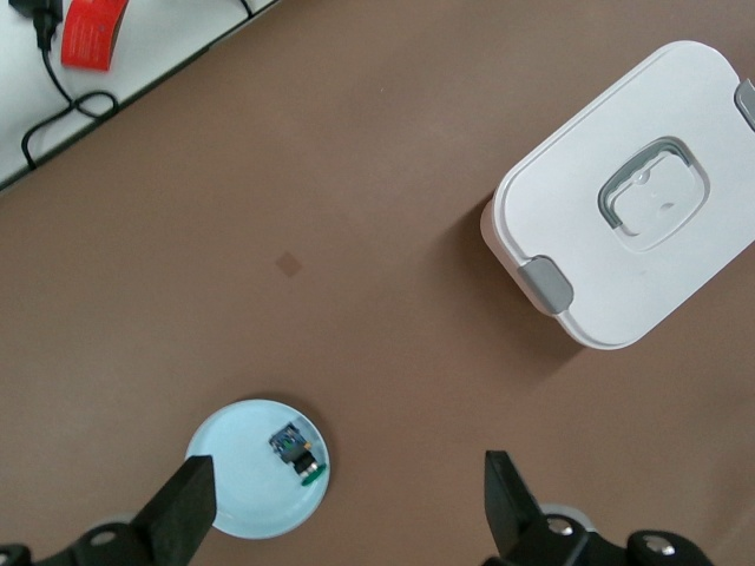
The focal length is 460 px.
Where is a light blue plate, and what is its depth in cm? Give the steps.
Position in the image: (263, 498)
Edges: (237, 403), (288, 531)
Apparent size = √((288 − 237)² + (531 − 403)²) = 138 px
Actual size ≈ 18.4 cm
Depth = focal length × actual size / apparent size = 460 × 18.4 / 138 = 61.3 cm
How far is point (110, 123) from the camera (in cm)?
58.3
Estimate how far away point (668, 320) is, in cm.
66.4
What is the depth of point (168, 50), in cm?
58.6
